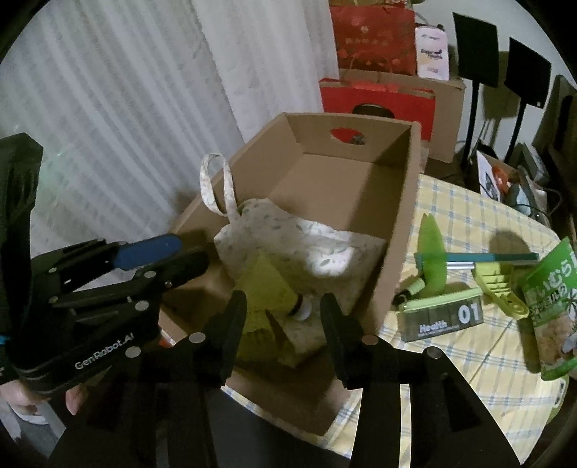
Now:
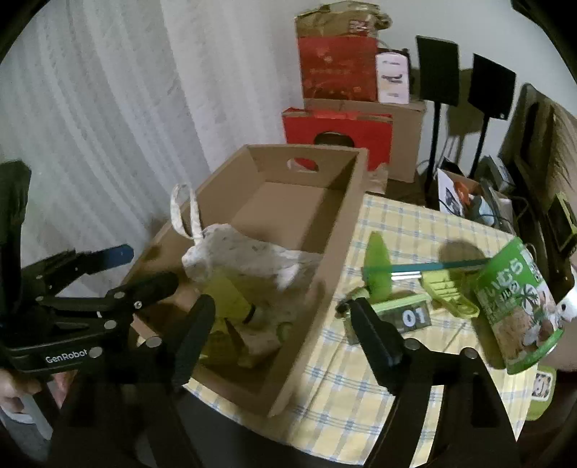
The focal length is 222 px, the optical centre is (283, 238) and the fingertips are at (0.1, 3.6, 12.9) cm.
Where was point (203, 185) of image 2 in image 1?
[237, 155]
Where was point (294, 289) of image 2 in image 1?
[348, 278]
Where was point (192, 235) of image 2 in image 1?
[225, 212]
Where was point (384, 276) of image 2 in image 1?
[439, 265]
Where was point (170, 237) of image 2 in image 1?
[200, 214]
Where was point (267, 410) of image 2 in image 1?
[325, 429]
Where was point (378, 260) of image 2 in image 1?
[433, 247]
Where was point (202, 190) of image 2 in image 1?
[236, 161]
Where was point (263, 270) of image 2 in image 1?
[312, 255]
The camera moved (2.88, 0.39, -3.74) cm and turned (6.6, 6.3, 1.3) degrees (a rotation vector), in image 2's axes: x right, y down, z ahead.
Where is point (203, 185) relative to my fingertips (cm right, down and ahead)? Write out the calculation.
In image 1: (237, 155)
Lens distortion: small
With the camera's turn undone = (237, 155) rotated by (-6.6, -6.3, -1.3) degrees = (211, 182)
Disparity in x = 211 − 203 = 8 px, too small to triangulate
Depth by eye ≈ 33.0 cm
Right of the camera ≈ -12.6 cm
Down from the camera ≈ -8.5 cm
Offset = (right, down, depth) − fingertips = (-12.6, -8.5, 33.0) − (0.1, 3.6, 12.9) = (-12.7, -12.1, 20.1) cm
Is that point where the fingertips would close? no
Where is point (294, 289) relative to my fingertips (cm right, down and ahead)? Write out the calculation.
In image 1: (348, 278)
Lens distortion: small
With the camera's turn undone = (348, 278) rotated by (-6.6, -6.3, -1.3) degrees = (325, 302)
Disparity in x = 325 − 294 = 31 px
Pixels from centre = 325 − 283 = 42 px
Depth = (focal length × move right − pixels from centre × move ahead) ÷ disparity = (222 × 2.88 − 42 × (-3.74)) ÷ 31 = (639.36 − (-157.08)) ÷ 31 = 796.44 ÷ 31 = 25.7 cm
Right of the camera ≈ 1.4 cm
Down from the camera ≈ 6.0 cm
Offset = (right, down, depth) − fingertips = (1.4, 6.0, 25.7) − (0.1, 3.6, 12.9) = (1.3, 2.4, 12.8) cm
Is that point where the fingertips would close? no
